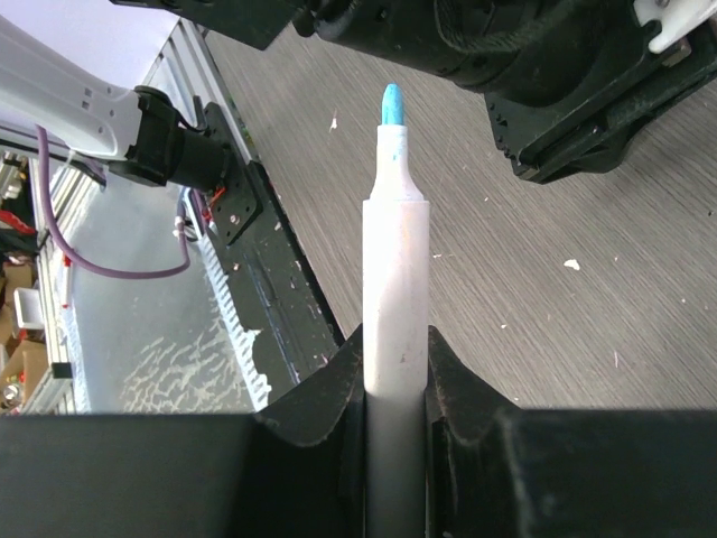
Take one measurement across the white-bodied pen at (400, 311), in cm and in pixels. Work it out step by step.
Physical size ≈ 1.2 cm
Edges: (363, 311), (427, 311)
Size in the image = 427 - 363 = 64 px
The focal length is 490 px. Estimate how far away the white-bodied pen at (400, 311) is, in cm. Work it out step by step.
Distance = focal length * physical size / size in the image = 490 * 1.2 / 64 = 9.2 cm
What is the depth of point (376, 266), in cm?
9.0
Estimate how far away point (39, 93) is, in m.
0.360
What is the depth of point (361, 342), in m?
0.126
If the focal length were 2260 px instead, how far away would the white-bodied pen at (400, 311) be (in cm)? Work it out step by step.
Distance = focal length * physical size / size in the image = 2260 * 1.2 / 64 = 42.4 cm
